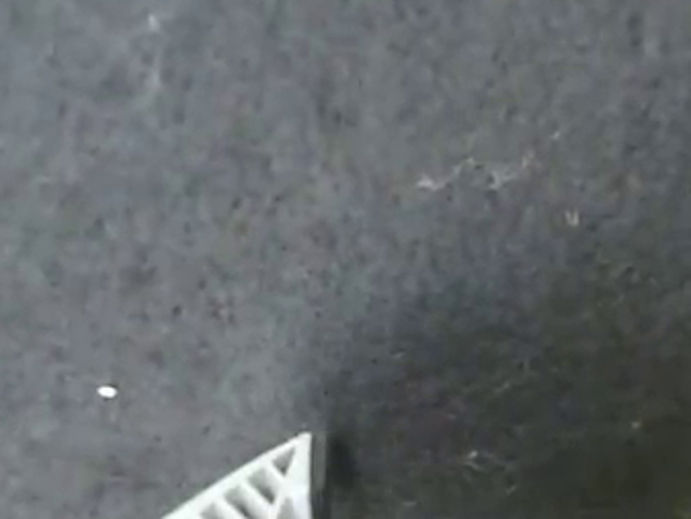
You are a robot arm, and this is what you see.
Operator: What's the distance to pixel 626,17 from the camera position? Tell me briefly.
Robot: Roughly 0.109 meters from the viewpoint.
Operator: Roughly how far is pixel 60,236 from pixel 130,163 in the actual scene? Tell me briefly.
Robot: About 0.013 meters.
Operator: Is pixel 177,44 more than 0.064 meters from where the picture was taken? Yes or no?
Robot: yes
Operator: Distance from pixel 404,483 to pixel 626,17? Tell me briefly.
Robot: Around 0.064 meters.
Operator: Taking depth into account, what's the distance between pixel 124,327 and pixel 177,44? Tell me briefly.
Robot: Best guess: 0.036 meters.
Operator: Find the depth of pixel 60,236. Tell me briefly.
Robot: Roughly 0.119 meters from the viewpoint.
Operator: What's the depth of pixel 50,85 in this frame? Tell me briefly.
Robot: It's 0.115 meters away.
